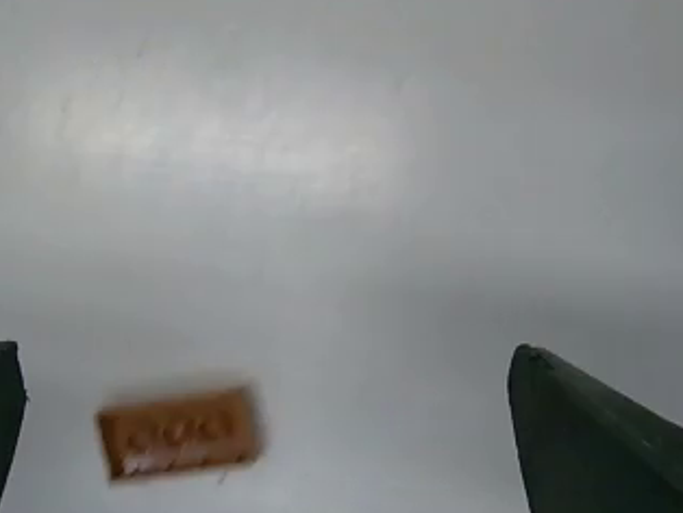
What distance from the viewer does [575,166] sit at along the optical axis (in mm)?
321

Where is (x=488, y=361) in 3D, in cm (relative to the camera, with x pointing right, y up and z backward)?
(5.6, -4.1, -33.2)

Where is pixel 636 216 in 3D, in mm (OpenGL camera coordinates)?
(108, 15, -318)

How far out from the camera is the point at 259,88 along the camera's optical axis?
33.9 centimetres

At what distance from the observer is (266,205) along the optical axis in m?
0.343

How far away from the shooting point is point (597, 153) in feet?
1.047

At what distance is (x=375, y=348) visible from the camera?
340 mm

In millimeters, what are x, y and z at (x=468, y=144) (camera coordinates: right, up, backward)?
(48, 42, -327)

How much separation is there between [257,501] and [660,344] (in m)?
0.171

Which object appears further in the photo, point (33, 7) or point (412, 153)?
point (33, 7)

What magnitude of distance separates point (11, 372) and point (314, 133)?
0.208 m

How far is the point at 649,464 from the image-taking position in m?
0.094

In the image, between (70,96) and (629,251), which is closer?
(629,251)

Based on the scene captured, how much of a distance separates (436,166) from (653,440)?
0.772ft

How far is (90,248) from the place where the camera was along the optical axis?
0.358 metres

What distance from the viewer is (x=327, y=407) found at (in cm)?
34.5

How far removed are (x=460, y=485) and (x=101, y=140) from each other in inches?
7.99

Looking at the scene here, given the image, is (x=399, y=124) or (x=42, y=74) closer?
(x=399, y=124)

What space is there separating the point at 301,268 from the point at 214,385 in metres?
0.062

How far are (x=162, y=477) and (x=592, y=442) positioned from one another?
0.280 meters

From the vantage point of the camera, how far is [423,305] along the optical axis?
1.098ft
